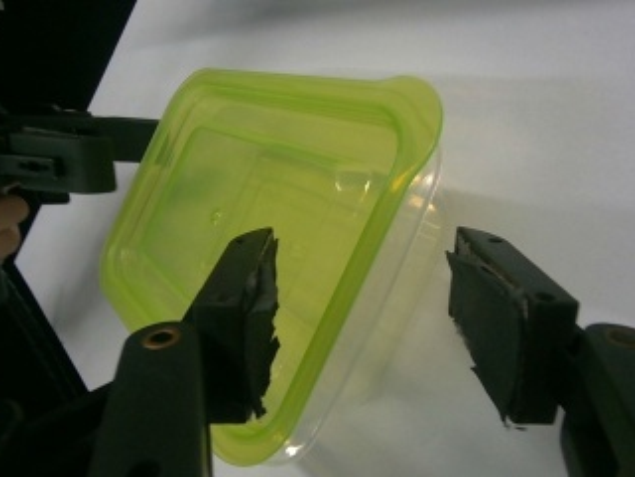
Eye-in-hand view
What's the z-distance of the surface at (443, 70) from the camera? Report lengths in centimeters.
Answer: 17.1 cm.
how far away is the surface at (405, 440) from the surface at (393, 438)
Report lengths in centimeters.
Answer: 0.4 cm or so.
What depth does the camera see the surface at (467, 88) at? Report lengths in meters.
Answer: Around 0.161 m.
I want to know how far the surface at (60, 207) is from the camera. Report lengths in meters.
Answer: Roughly 0.419 m.
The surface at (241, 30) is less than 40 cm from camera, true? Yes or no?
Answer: Yes
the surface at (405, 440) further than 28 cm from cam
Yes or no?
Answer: No
